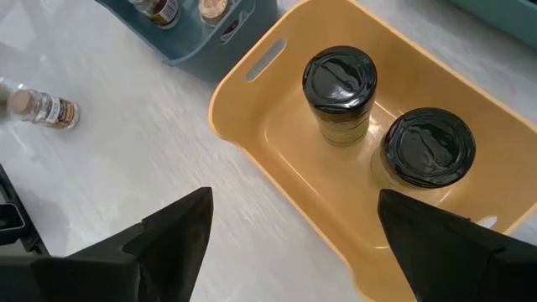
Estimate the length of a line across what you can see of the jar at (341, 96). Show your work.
Actual span ≈ 3.9 cm
Edge pixels: (305, 96), (374, 96)
Span in the image = 374 − 305 = 69 px
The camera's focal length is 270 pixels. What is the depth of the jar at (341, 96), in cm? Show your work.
Distance from the camera = focal length × actual span ÷ span in the image = 270 × 3.9 ÷ 69 = 15.3 cm
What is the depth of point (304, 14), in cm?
21.5
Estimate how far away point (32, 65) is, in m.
0.41
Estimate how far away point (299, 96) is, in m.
0.27
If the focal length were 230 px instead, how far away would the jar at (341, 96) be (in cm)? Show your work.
Distance from the camera = focal length × actual span ÷ span in the image = 230 × 3.9 ÷ 69 = 13.0 cm
